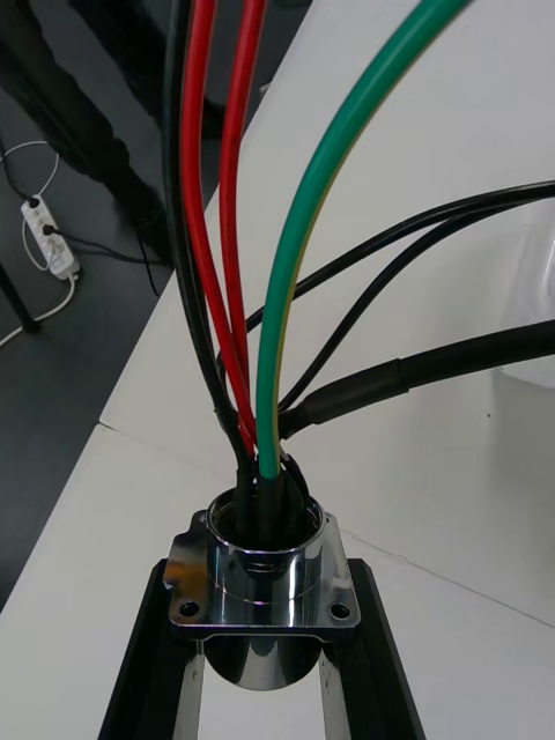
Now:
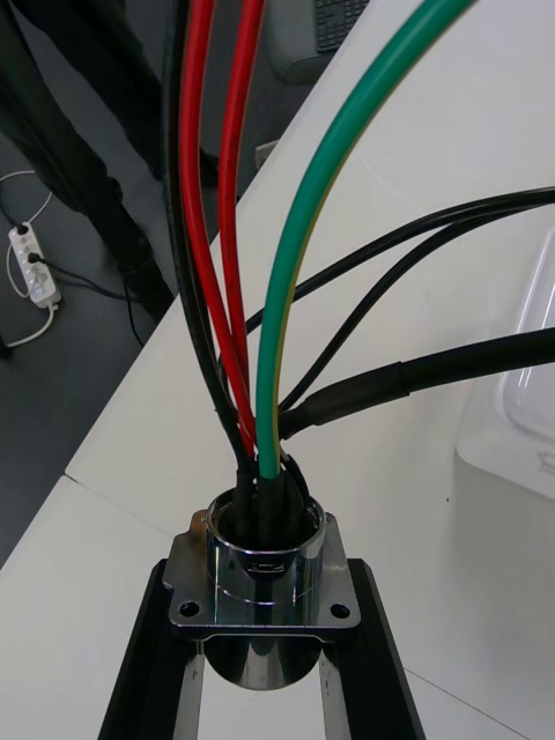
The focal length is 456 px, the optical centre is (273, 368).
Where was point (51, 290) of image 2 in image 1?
[69, 261]
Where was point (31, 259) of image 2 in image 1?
[46, 231]
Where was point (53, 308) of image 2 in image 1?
[74, 278]
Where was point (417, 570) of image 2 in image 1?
[462, 489]
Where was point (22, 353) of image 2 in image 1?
[48, 325]
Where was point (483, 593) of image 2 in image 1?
[533, 507]
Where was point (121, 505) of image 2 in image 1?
[156, 447]
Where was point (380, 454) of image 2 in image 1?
hidden
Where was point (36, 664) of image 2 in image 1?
[91, 599]
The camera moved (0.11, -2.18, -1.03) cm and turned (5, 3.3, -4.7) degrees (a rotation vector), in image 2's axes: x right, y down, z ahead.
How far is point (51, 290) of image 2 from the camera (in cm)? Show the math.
Match in image 1: (69, 261)
Lens distortion: small
With the camera's turn undone = (69, 261) rotated by (-5, -3.3, 4.7) degrees = (49, 282)
Shift in y = 282 - 290 = -8 px, too small to triangulate
Estimated depth ≈ 121.5 cm
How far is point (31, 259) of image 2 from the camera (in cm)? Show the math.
Match in image 1: (46, 231)
Lens distortion: small
With the camera's turn undone = (46, 231) rotated by (-5, -3.3, 4.7) degrees = (29, 251)
Shift in y = 251 - 259 = -8 px, too small to triangulate
Estimated depth ≈ 125.8 cm
